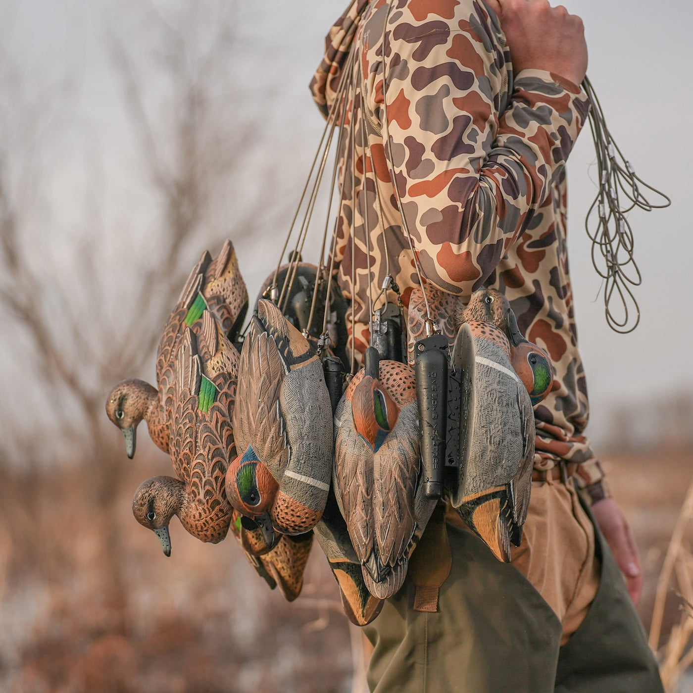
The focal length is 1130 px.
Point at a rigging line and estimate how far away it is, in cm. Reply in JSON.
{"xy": [326, 223], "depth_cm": 138.6}
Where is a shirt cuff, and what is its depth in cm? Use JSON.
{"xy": [546, 80], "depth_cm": 128.5}
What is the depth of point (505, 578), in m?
1.26
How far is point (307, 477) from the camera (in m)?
1.17
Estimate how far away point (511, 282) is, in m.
1.32
